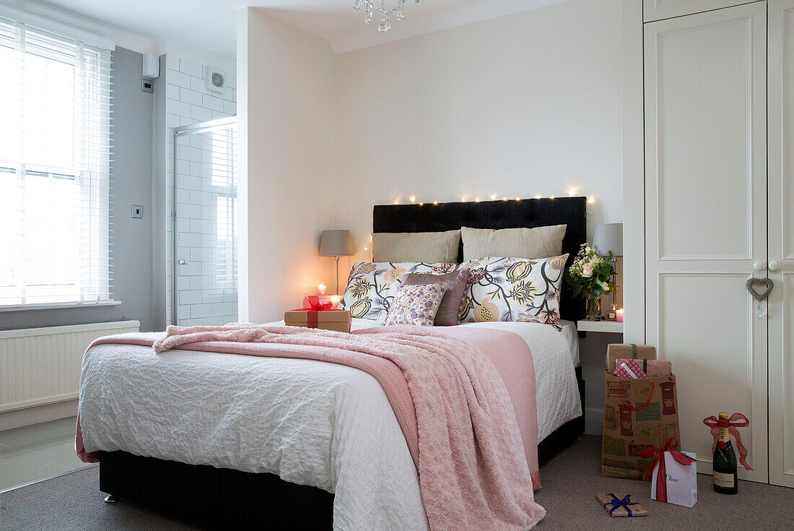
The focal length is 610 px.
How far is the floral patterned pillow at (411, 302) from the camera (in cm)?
333.4
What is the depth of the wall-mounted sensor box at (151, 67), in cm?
476.2
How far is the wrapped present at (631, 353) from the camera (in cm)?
295.7
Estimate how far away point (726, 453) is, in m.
2.637
